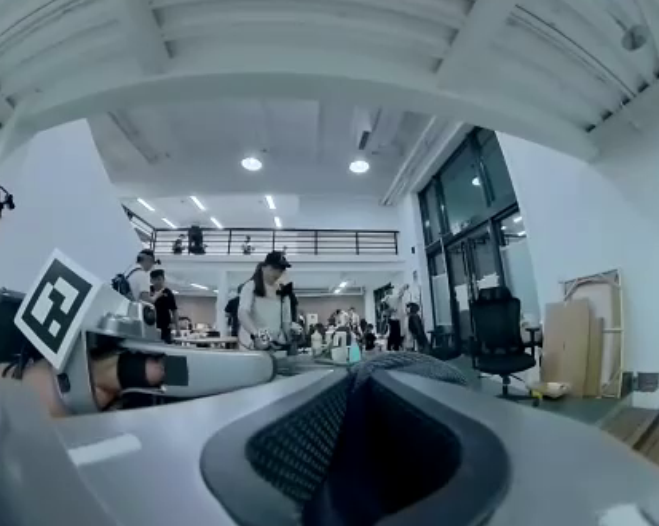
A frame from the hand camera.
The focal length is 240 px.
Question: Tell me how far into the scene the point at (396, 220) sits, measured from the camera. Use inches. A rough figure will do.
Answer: The depth is 302 in.

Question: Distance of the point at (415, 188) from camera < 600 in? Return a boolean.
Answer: true

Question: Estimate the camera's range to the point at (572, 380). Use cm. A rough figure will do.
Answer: Depth: 161 cm.

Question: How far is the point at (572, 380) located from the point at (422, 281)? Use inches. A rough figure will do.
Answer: About 181 in apart.

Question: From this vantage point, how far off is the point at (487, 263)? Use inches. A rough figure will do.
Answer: Somewhere near 158 in.

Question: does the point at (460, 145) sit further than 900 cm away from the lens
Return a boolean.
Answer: false

